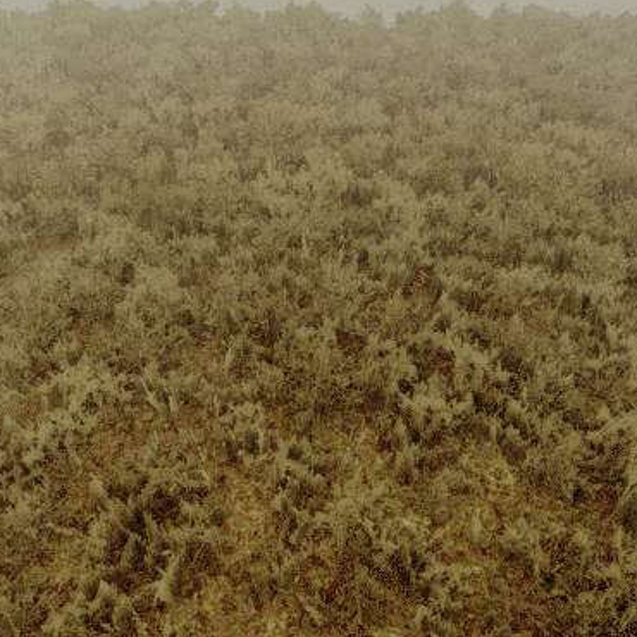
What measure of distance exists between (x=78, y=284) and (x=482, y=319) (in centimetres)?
379

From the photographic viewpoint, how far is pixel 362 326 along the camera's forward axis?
4.95 m

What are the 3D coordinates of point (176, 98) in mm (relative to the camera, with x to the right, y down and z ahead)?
(-2127, -3309, 8180)

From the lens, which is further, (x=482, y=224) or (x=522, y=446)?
(x=482, y=224)

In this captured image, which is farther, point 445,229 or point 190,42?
point 190,42

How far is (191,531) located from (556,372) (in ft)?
10.2

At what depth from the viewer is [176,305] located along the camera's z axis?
5.18m

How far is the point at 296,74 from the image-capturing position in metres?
9.33

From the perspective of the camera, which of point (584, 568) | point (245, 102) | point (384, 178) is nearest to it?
point (584, 568)

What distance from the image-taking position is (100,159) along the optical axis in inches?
292

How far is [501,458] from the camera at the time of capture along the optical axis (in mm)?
4413

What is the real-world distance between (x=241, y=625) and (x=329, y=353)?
189 cm

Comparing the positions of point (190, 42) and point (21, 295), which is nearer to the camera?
point (21, 295)

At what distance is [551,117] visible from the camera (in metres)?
8.70

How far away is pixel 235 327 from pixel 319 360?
124 cm

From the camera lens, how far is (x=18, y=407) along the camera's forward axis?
4.64 m

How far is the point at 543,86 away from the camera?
30.2ft

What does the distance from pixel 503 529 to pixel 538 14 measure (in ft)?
45.3

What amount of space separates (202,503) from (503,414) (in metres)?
2.57

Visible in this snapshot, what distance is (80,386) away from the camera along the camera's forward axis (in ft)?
14.5

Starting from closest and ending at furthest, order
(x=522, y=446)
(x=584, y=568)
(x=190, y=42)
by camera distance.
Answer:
(x=584, y=568), (x=522, y=446), (x=190, y=42)

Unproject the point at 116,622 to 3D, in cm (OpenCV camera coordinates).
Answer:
(-116, 174, 329)

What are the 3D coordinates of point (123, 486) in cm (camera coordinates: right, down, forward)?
(-141, 121, 410)
